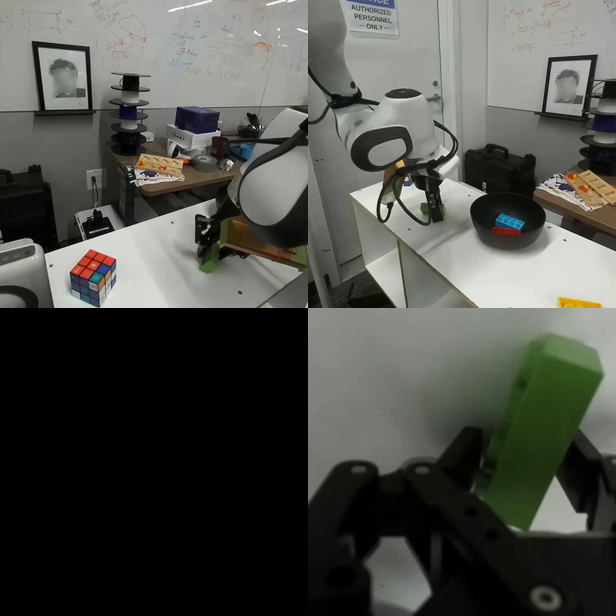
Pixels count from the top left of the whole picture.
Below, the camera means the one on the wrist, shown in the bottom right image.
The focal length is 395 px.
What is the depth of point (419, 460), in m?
0.128
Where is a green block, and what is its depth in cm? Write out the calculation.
Pixel: (544, 427)
Edges: (501, 414), (568, 446)
Size in the image = √((568 − 501)² + (446 − 414)²) = 74 px
Physical size ≈ 2.5 cm
Distance from the camera = focal length × physical size ÷ size in the image = 395 × 2.5 ÷ 74 = 13.3 cm
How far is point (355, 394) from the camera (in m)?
0.131
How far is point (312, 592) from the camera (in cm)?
7.7
